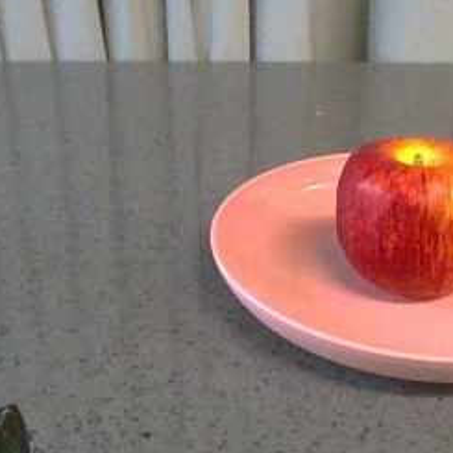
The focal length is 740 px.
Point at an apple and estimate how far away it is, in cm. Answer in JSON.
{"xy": [415, 215], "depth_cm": 29.6}
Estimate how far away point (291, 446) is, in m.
0.258
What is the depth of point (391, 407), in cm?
27.6
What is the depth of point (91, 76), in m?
0.667
